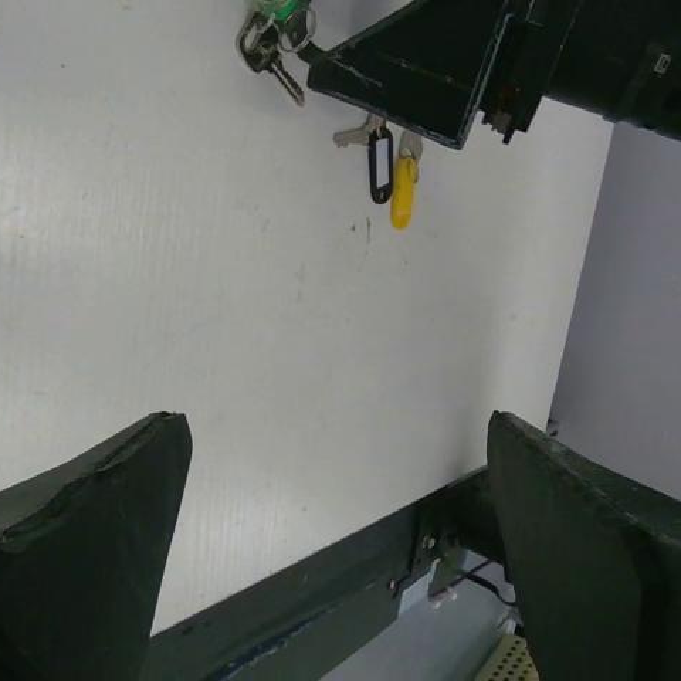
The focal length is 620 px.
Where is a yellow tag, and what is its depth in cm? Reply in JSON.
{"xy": [405, 166], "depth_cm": 41.4}
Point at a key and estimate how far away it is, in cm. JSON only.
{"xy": [258, 46], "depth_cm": 29.5}
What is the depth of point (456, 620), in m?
0.748
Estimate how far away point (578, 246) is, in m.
0.774
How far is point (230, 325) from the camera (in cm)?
33.0
